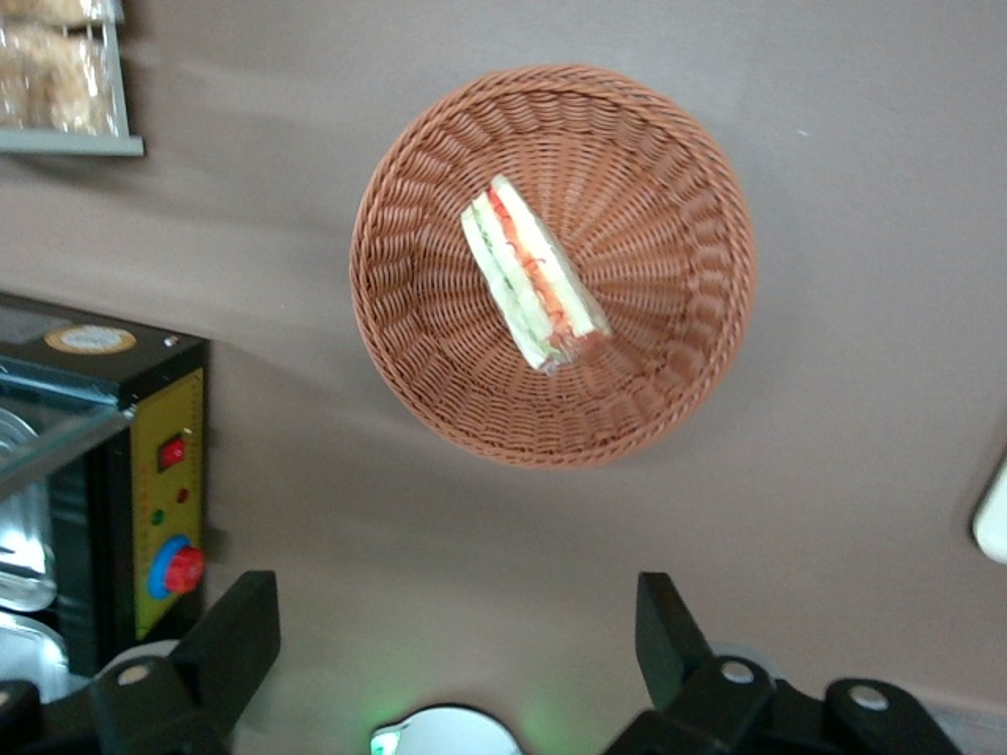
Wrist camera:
[request] If you need the longer item, which of the sandwich or the basket at pixel x=667, y=235 should you not choose?
[reply] the sandwich
[request] If the left arm grips the sandwich across its width and the right arm grips the basket at pixel x=667, y=235 the same way, which arm's gripper is open wider, left arm or right arm?
[reply] right arm
